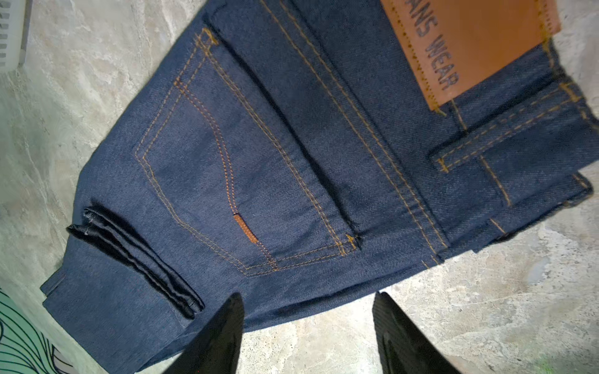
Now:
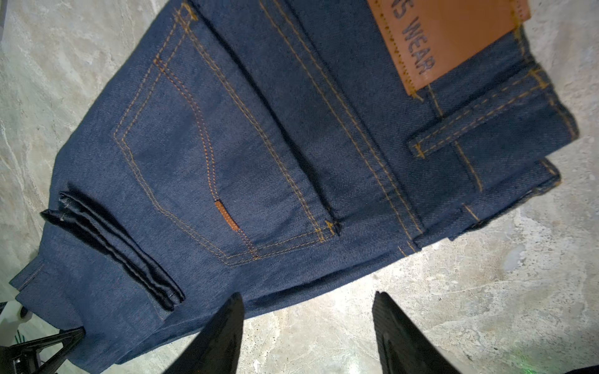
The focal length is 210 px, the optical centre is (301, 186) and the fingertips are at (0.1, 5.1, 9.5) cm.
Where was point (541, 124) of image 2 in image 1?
[573, 138]
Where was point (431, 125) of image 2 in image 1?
[456, 139]
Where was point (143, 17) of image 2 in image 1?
[160, 38]
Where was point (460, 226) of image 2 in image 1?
[485, 239]
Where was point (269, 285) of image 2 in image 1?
[289, 297]
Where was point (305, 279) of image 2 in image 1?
[326, 291]
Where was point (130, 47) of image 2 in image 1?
[148, 67]
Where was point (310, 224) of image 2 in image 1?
[330, 238]
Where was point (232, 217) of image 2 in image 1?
[251, 230]
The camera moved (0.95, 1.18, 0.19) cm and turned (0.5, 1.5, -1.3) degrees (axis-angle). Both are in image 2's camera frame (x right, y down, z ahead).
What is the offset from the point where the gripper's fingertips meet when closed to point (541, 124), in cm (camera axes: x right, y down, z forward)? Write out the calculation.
In image 1: (573, 138)
Lens distortion: small
Without the rotation = (573, 138) rotated by (-0.5, -1.5, 1.3) degrees = (559, 147)
Disparity in y = 147 - 124 = 23 px
Pixels from centre = 147 - 186 = -39 px
Depth = (focal length * move down - pixels from centre * move ahead) / disparity = (210 * 1.18 - (-39) * 0.19) / 23 = (247.8 - (-7.41)) / 23 = 255.21 / 23 = 11.1 cm
Right of the camera ~ 12.7 cm
Down from the camera ~ -3.1 cm
Offset = (right, down, depth) - fingertips = (12.7, -3.1, 11.1) - (0.1, 5.1, 9.5) = (12.6, -8.2, 1.6) cm
Between the fingers? no
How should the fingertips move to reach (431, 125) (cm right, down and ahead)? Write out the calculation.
In image 1: (456, 139)
Lens distortion: small
Without the rotation = (456, 139) rotated by (-0.5, -1.5, 1.3) degrees = (448, 145)
Disparity in y = 145 - 125 = 20 px
Pixels from centre = 145 - 186 = -41 px
Depth = (focal length * move down - pixels from centre * move ahead) / disparity = (210 * 1.18 - (-41) * 0.19) / 20 = (247.8 - (-7.79)) / 20 = 255.59 / 20 = 12.8 cm
Right of the camera ~ 7.9 cm
Down from the camera ~ -3.4 cm
Offset = (right, down, depth) - fingertips = (7.9, -3.4, 12.8) - (0.1, 5.1, 9.5) = (7.8, -8.5, 3.3) cm
Between the fingers? no
